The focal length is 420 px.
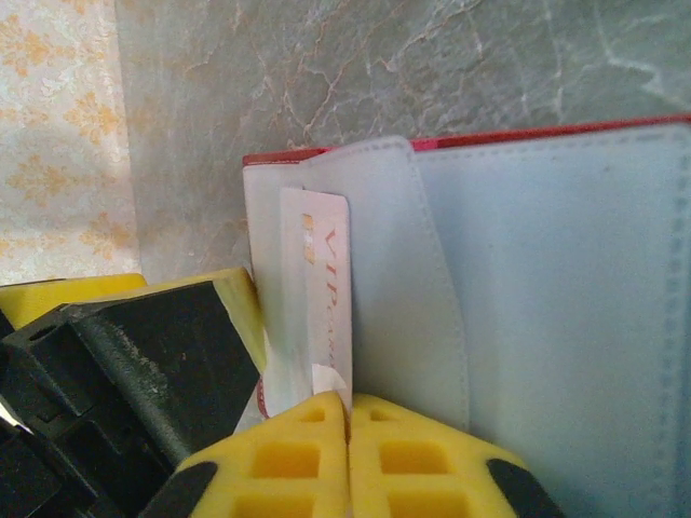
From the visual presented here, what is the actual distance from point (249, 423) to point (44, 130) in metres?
0.459

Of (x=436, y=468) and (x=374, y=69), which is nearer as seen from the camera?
(x=436, y=468)

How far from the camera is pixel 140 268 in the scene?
1.745 ft

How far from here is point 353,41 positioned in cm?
10.0

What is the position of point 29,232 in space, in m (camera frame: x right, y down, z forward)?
(-0.372, -0.027, 0.485)

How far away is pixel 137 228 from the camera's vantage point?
51.4 centimetres

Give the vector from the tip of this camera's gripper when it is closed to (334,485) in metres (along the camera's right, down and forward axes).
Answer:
(-0.003, -0.003, -0.035)

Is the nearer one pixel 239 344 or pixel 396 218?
pixel 396 218

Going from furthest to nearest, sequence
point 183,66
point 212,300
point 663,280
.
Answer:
point 183,66, point 212,300, point 663,280

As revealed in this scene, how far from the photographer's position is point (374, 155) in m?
0.083

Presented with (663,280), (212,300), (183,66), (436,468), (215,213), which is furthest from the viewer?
(183,66)

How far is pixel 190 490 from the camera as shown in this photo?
57 mm

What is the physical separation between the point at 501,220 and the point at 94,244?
0.572 m

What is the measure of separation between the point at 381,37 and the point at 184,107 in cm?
19.1

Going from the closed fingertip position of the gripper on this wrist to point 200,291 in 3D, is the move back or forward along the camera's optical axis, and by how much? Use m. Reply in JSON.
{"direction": "forward", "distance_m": 0.028}

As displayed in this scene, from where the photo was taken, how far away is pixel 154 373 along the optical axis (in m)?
0.108

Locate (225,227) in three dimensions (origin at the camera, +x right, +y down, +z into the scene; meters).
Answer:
(-0.060, -0.014, 0.204)

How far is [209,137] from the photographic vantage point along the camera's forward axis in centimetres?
20.8

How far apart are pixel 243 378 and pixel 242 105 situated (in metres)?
0.103

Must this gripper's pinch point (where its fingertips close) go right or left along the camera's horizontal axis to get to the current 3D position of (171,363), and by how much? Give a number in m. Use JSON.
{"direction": "left", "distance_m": 0.048}

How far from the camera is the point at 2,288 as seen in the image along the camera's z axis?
17.7 cm

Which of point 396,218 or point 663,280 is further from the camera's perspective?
point 396,218

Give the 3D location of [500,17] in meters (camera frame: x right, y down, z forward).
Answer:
(0.024, -0.038, 0.066)

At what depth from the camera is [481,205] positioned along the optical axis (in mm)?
65

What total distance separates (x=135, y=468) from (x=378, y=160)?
0.329 ft

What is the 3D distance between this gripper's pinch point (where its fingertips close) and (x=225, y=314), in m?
0.054
